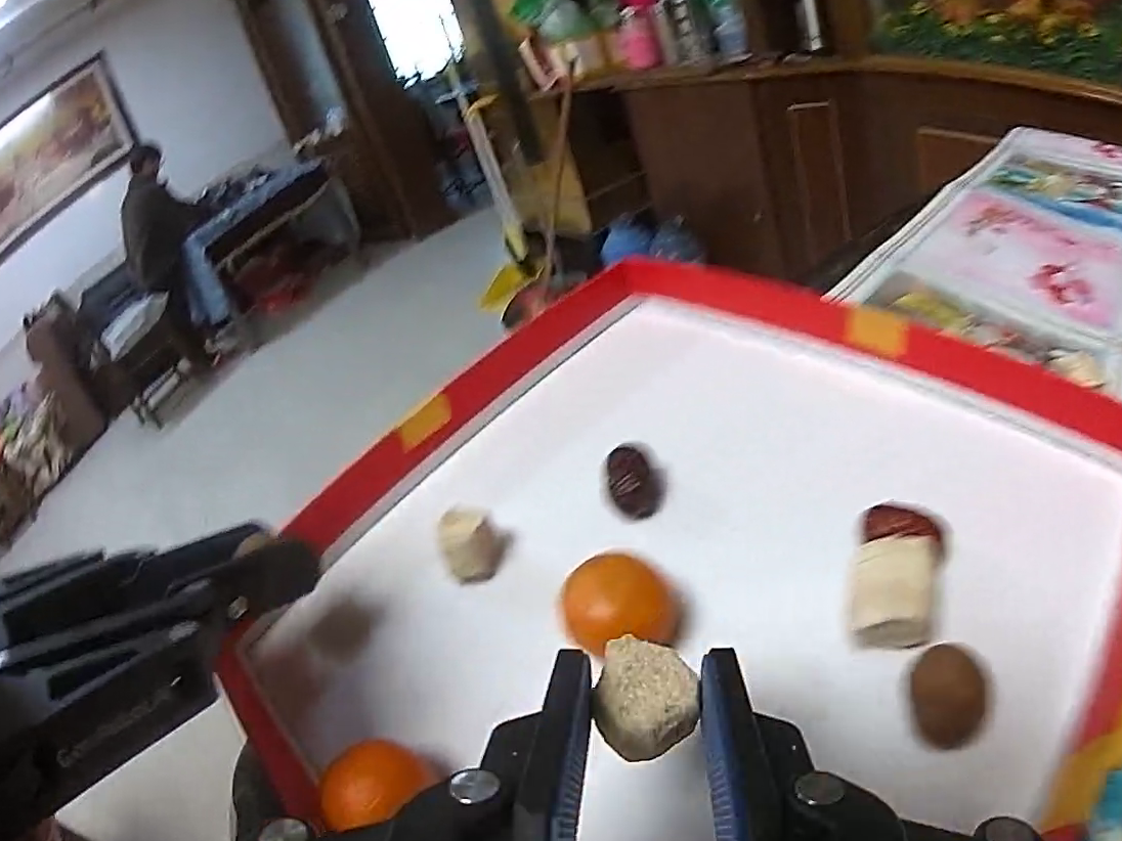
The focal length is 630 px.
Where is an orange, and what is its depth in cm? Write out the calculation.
Location: (618, 598)
Edges: (558, 611), (676, 592)
Apparent span = sqrt((676 - 558)^2 + (611 - 592)^2) = 120 px
Real span: about 3.3 cm
Distance = focal length * real span / apparent span = 630 * 3.3 / 120 = 17.3 cm
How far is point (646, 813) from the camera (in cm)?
15.1
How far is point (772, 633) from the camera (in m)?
0.179
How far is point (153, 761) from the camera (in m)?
1.152
